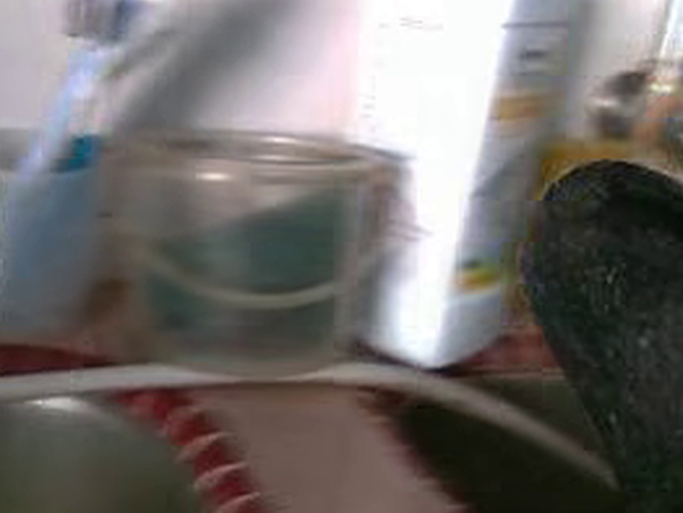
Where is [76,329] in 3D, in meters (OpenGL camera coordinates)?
(-0.119, -0.033, -0.468)

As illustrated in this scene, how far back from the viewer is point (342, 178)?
44.9 centimetres

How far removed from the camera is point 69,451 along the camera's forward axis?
0.442 meters

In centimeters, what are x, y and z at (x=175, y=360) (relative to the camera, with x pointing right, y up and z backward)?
(-7.0, -4.3, -44.5)

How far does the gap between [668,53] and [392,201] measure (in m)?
0.202

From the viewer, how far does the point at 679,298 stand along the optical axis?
86 mm

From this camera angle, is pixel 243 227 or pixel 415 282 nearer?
pixel 243 227

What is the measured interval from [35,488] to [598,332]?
15.42 inches

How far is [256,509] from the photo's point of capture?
0.386 metres

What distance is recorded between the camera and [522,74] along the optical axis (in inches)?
18.81

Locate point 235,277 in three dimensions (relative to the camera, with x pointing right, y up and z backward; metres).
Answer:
(-0.044, -0.008, -0.429)

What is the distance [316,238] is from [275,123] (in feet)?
0.398

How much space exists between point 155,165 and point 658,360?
1.160 ft

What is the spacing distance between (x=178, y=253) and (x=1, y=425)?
10.4 cm

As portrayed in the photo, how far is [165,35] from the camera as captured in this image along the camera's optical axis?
42.2cm

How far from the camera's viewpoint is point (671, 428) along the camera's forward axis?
8.8cm

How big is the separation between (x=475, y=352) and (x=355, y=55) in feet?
0.525

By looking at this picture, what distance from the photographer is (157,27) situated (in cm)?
41.4

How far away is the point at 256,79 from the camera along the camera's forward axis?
0.528 meters
